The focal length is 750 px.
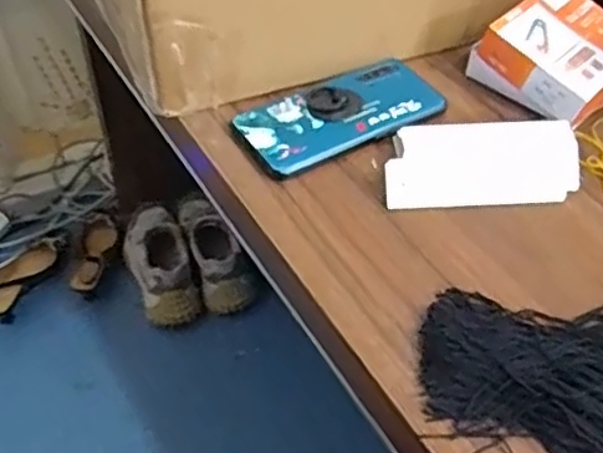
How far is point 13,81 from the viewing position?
1.390 metres

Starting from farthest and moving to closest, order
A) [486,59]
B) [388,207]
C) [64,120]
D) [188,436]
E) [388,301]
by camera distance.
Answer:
[64,120] > [188,436] > [486,59] > [388,207] > [388,301]

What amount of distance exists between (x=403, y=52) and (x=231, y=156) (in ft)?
0.588

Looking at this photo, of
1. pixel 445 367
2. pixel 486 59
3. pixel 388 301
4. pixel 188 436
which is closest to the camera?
pixel 445 367

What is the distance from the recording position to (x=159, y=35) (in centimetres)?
52.3

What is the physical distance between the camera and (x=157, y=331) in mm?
1331

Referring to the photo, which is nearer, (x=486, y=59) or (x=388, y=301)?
(x=388, y=301)

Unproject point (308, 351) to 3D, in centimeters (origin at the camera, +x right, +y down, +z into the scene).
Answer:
(1.3, 21.1, 126.2)

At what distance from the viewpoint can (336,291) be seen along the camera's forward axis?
0.471 meters

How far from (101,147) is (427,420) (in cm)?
124.7

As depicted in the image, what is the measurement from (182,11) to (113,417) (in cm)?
89.8

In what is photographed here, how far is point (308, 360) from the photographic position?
1261 mm

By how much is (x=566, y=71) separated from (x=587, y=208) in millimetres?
113

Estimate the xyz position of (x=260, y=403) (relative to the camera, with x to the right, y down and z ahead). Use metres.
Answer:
(-0.068, 0.294, 1.244)

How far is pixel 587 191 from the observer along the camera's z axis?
53.1 cm

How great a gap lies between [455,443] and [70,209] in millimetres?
1250

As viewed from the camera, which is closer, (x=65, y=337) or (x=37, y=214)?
(x=65, y=337)

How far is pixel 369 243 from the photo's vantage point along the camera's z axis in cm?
50.1

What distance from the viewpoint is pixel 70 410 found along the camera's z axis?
1.260 meters

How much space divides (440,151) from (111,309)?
952 mm

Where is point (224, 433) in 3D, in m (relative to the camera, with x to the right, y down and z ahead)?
(-0.126, 0.340, 1.232)

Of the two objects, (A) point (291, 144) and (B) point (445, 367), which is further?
(A) point (291, 144)

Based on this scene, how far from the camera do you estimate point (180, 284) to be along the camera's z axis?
132.7 cm
